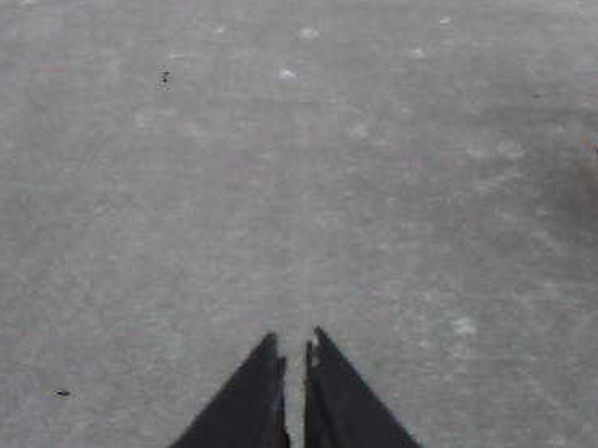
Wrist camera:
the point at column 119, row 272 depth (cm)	30.5
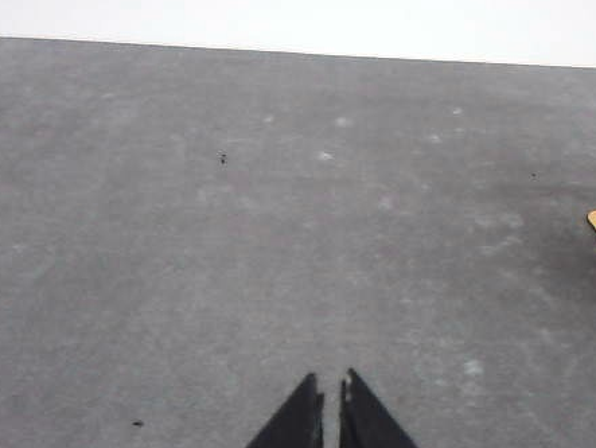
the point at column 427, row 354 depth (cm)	29.0
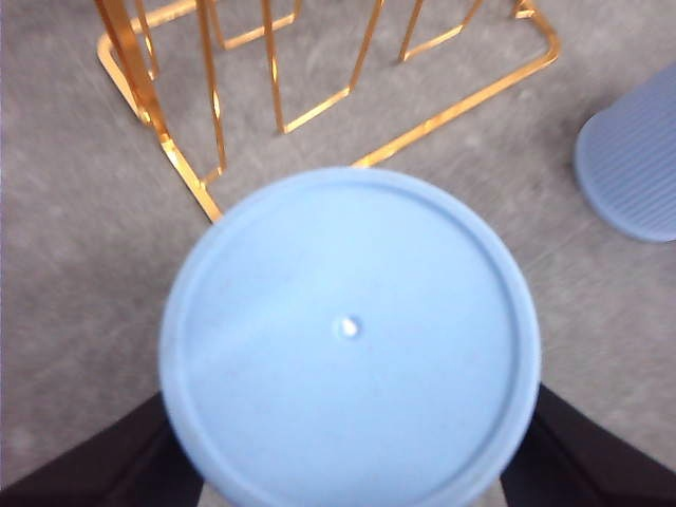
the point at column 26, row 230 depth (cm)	21.6
